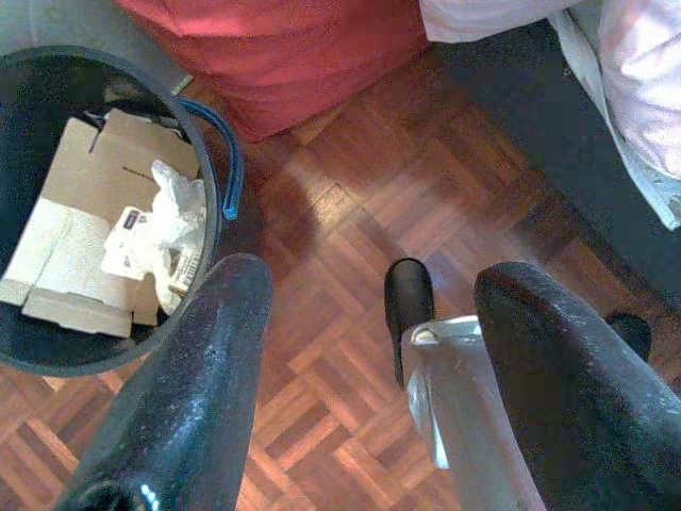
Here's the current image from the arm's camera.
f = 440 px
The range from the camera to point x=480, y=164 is 63 cm.
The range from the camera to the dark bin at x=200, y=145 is 38 cm.
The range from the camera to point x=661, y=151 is 29 cm.
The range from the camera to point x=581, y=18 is 34 cm.
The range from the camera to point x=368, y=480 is 66 cm.
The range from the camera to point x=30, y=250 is 47 cm.
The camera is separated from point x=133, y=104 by 45 cm.
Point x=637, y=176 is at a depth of 39 cm.
